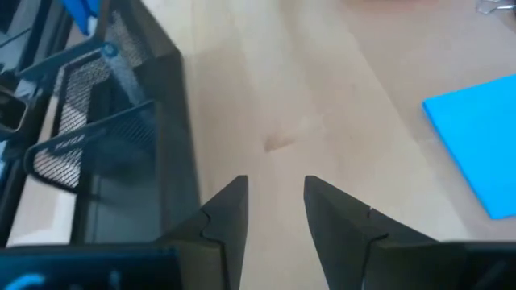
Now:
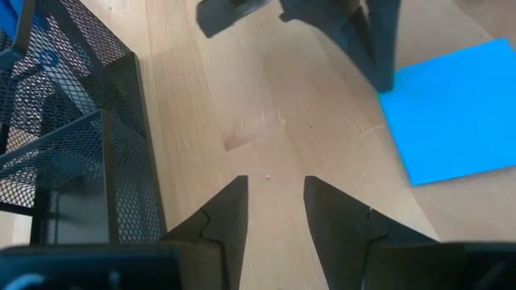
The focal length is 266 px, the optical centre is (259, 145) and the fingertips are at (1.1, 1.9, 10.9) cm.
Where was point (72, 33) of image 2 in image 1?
[133, 28]
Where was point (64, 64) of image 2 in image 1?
[123, 56]
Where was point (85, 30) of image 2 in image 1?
[144, 25]
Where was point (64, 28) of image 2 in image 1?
[127, 23]
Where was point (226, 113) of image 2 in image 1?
[268, 115]
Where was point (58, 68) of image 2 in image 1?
[117, 59]
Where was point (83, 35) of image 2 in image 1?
[142, 31]
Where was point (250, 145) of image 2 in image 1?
[291, 146]
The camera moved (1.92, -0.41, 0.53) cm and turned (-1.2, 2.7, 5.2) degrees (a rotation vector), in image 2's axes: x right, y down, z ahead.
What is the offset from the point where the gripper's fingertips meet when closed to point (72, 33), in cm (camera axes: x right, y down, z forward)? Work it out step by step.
In image 1: (133, 28)
Lens distortion: small
Corrected for the turn = (133, 28) rotated by (1.2, -2.7, -5.2) degrees = (105, 31)
Shift in x = 105 - 72 = 33 px
Pixels from centre = 105 - 259 = -154 px
Depth = (focal length * move right - pixels from centre * move ahead) / shift = (266 * 1.92 - (-154) * 0.53) / 33 = (510.72 - (-81.62)) / 33 = 592.34 / 33 = 17.9 cm
Right of the camera ≈ -12.7 cm
Down from the camera ≈ -7.7 cm
Offset = (right, down, depth) - fingertips = (-12.7, -7.7, 17.9) - (1.1, 1.9, 10.9) = (-13.8, -9.6, 7.0) cm
Between the fingers? no
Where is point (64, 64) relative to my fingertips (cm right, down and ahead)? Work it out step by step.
In image 1: (123, 56)
Lens distortion: small
Corrected for the turn = (123, 56) rotated by (1.2, -2.7, -5.2) degrees = (98, 61)
Shift in x = 98 - 64 = 34 px
Pixels from centre = 98 - 259 = -161 px
Depth = (focal length * move right - pixels from centre * move ahead) / shift = (266 * 1.92 - (-161) * 0.53) / 34 = (510.72 - (-85.33)) / 34 = 596.05 / 34 = 17.5 cm
Right of the camera ≈ -13.0 cm
Down from the camera ≈ -5.4 cm
Offset = (right, down, depth) - fingertips = (-13.0, -5.4, 17.5) - (1.1, 1.9, 10.9) = (-14.1, -7.3, 6.6) cm
Between the fingers? no
